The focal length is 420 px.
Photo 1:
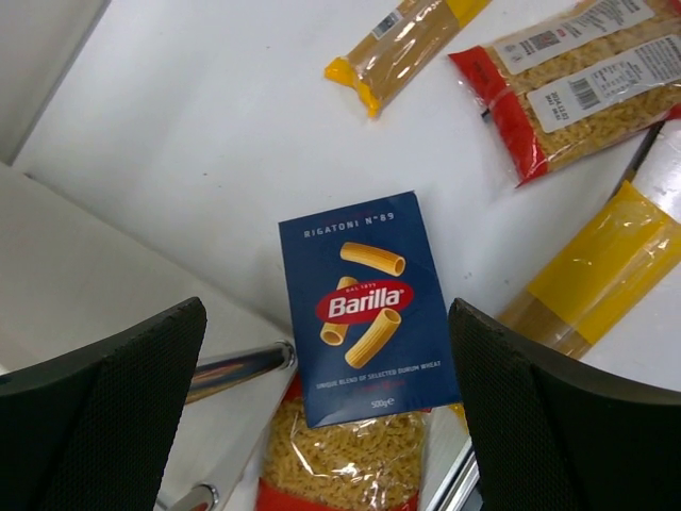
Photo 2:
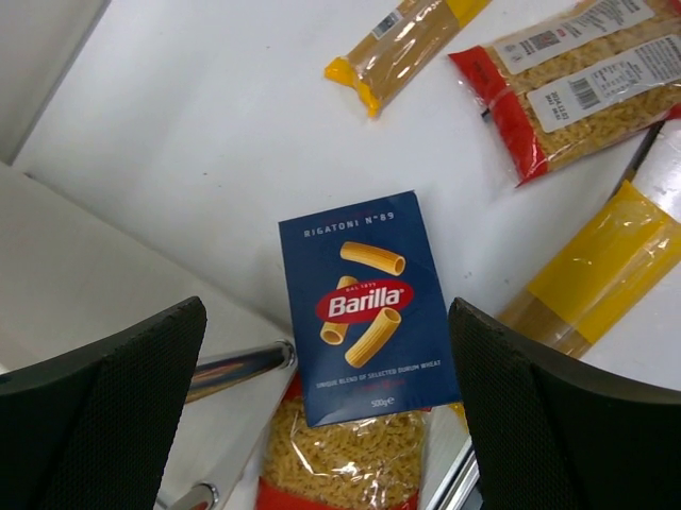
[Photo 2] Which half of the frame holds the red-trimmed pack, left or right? Right.
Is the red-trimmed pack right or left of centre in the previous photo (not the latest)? Right.
